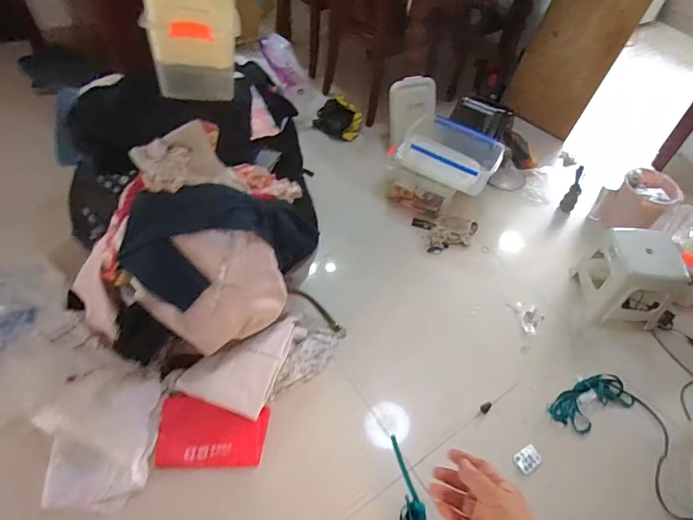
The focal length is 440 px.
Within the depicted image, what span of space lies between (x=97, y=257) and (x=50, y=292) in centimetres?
34.6

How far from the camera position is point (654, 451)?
3.801 feet

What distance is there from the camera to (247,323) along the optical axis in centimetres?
127.1

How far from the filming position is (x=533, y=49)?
2.16 m

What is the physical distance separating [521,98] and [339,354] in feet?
5.67

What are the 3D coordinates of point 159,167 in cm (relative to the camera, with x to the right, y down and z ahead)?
(-47.0, -23.5, 115.3)

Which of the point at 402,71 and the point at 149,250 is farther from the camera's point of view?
the point at 402,71

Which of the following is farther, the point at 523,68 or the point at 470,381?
the point at 523,68

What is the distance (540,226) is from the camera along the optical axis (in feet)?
6.17

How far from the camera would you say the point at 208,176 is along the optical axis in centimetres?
121.3

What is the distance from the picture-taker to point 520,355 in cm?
139.4

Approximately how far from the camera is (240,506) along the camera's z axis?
118.3 cm

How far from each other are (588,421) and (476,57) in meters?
1.89

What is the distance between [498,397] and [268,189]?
970 millimetres

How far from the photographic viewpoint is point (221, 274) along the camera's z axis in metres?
1.17

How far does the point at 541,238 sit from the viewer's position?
1.87 metres

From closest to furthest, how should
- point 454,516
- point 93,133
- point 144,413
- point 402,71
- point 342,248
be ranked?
point 454,516
point 144,413
point 93,133
point 342,248
point 402,71

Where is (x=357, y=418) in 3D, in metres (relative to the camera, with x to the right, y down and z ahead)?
(0.035, 0.467, 1.290)

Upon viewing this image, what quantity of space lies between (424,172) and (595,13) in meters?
1.19

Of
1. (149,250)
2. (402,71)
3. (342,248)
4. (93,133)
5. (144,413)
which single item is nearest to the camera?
(149,250)

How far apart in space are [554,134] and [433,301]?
1.27 meters

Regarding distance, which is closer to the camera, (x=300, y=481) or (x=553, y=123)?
(x=300, y=481)

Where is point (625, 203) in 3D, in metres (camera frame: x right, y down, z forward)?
(1.095, -0.220, 1.619)
